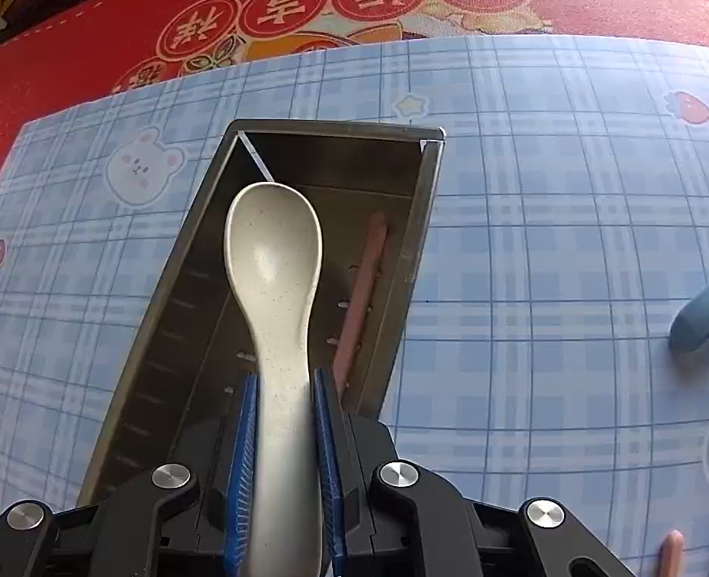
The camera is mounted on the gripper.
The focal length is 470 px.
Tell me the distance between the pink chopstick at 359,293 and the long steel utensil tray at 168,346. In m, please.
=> 0.080
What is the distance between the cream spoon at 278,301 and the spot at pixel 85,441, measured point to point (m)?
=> 0.141
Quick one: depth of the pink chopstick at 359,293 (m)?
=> 0.194
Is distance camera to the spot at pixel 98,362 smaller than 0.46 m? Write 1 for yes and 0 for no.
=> 1
